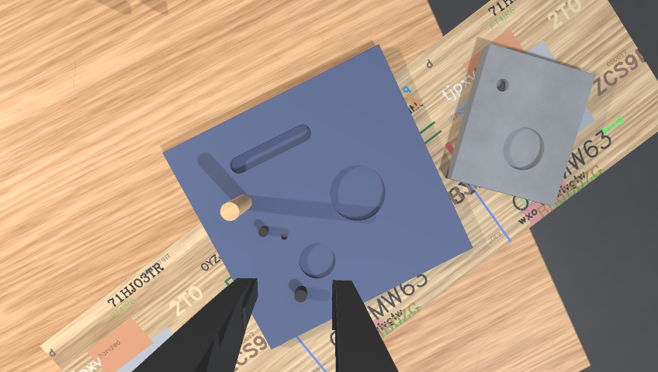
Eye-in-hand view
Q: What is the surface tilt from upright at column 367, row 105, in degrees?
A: 90
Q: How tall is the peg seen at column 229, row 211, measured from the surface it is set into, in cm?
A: 5.1
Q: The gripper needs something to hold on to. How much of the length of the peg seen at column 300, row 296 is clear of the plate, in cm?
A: 1.0
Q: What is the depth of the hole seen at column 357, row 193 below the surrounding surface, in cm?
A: 0.4
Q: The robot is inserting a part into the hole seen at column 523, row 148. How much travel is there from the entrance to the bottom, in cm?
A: 0.4
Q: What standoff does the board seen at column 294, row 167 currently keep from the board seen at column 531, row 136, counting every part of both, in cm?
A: 0.7
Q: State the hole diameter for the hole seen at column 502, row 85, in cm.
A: 1.1
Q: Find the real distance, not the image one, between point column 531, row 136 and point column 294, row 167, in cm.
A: 22.4
